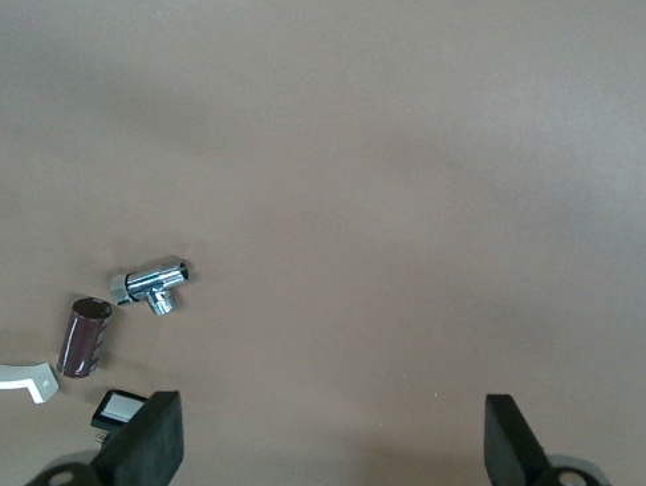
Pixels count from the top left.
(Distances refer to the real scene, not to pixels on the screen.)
The spot at (434, 259) and the spot at (252, 161) sit about 17 cm from each other.
The metal fitting at (153, 287) and the brown cylinder at (85, 336) sit about 7 cm from each other.
The spot at (55, 400) and the spot at (479, 412) sit about 39 cm from each other.
The spot at (220, 401) and the spot at (125, 371) sit about 9 cm from each other.
